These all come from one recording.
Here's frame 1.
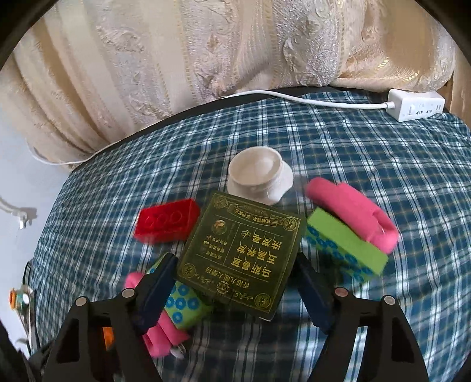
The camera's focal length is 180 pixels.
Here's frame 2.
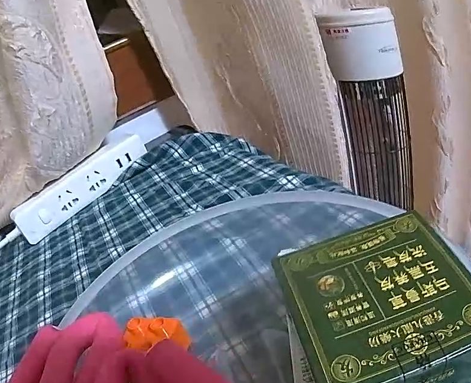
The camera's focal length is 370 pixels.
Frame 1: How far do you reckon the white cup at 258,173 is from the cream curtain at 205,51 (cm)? 24.9 centimeters
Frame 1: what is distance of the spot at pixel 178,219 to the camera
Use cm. 15.3 centimeters
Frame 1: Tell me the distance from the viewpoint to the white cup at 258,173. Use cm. 15.8 centimeters
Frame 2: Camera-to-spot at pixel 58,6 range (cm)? 34.9 centimeters
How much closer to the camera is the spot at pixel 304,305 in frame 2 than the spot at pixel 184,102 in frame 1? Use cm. 22.1 centimeters
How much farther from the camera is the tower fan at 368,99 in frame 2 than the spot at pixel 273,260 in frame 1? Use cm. 42.4 centimeters
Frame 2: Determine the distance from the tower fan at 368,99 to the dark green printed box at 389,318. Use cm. 47.3 centimeters
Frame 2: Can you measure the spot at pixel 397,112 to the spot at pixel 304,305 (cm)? 50.7 centimeters
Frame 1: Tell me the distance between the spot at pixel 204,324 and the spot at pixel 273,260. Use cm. 7.7 centimeters
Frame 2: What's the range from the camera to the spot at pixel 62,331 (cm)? 15.8 centimeters
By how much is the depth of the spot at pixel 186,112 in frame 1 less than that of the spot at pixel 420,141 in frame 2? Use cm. 38.8 centimeters
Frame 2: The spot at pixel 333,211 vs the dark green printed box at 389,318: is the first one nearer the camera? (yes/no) No
